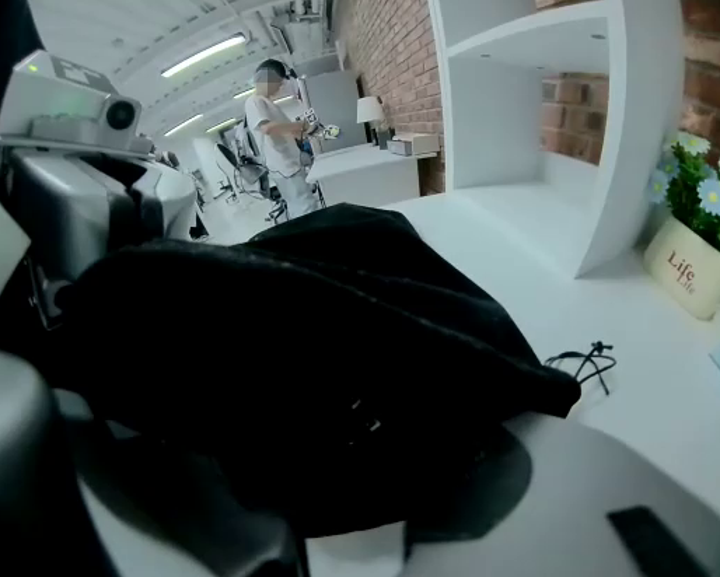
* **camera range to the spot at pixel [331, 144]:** 1887 mm
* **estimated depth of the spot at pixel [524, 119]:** 261 mm
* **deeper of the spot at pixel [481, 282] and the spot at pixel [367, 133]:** The spot at pixel [367, 133]
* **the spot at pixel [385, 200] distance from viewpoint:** 950 mm
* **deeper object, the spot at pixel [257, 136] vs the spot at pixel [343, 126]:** The spot at pixel [343, 126]
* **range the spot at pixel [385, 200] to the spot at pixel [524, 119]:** 720 mm
